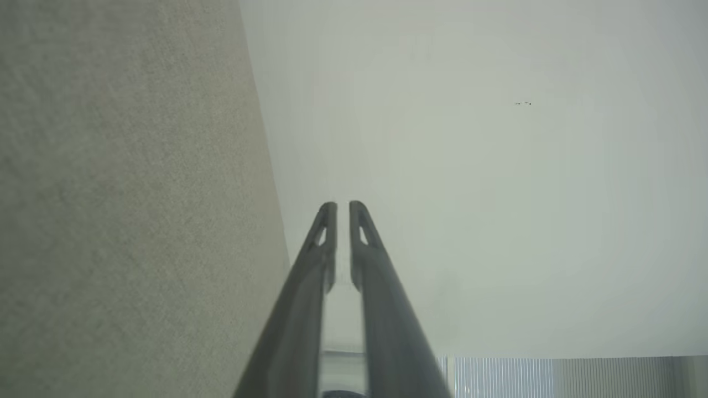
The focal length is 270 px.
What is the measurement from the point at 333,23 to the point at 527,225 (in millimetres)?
643

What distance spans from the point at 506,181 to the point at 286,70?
54.4 cm

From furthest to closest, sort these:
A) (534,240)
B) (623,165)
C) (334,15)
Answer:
(534,240), (623,165), (334,15)

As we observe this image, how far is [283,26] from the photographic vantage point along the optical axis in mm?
507

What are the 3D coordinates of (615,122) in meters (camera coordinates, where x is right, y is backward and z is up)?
(0.547, -0.532, 0.142)

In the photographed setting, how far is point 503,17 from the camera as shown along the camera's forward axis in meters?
0.475

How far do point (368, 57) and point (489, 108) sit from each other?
272mm

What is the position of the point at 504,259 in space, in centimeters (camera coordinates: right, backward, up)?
(41.3, -72.0, -18.5)

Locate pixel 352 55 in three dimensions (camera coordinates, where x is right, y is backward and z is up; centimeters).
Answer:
(0.1, -52.5, 26.6)

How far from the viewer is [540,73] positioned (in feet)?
1.688

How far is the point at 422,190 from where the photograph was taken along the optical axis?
650 mm

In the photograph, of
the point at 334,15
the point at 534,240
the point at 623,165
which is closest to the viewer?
the point at 334,15

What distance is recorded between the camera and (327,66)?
54.0 cm

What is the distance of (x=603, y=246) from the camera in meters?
0.675

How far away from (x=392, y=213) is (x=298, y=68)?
1.310ft

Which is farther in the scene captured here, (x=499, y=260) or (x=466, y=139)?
(x=499, y=260)

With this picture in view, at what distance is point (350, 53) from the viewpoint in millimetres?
523

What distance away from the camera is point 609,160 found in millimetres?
574

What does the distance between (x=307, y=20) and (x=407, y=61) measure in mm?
205

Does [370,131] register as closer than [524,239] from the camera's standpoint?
Yes

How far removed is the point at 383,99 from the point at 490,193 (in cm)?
33.6

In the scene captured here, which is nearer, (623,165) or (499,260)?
(623,165)

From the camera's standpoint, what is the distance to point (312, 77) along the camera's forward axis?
554 mm
